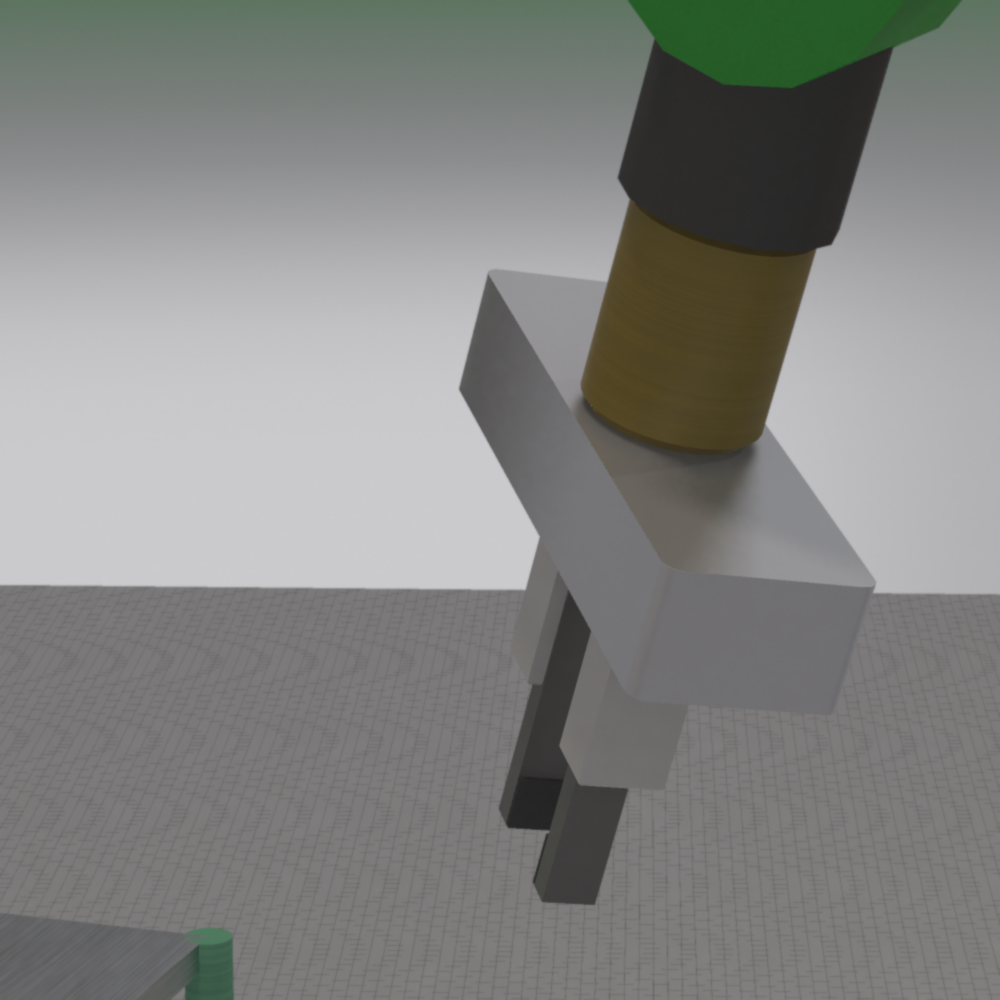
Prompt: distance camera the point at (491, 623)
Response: About 511 centimeters.

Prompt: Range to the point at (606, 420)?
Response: About 82 centimeters.

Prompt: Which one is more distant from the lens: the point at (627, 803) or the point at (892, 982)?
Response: The point at (627, 803).

